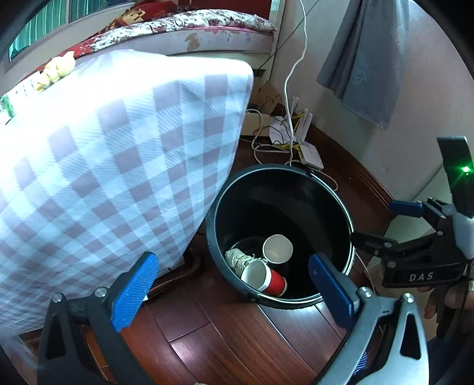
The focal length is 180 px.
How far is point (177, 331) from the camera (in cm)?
33.4
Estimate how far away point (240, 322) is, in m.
0.361
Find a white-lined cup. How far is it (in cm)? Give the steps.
Pixel: (278, 249)
Endpoints: (262, 249), (293, 249)
Size in pixels = 293 - 262 = 31 px
Physical size ≈ 6.8 cm
Distance from the camera = focal length · physical size / size in pixels = 180 · 6.8 / 31 = 39.5 cm
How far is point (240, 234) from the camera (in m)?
0.443
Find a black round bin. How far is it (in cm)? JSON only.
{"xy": [284, 170], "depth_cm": 31.0}
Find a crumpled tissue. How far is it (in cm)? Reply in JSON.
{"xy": [237, 257], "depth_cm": 38.9}
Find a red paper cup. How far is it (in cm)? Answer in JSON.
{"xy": [274, 281], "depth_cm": 32.0}
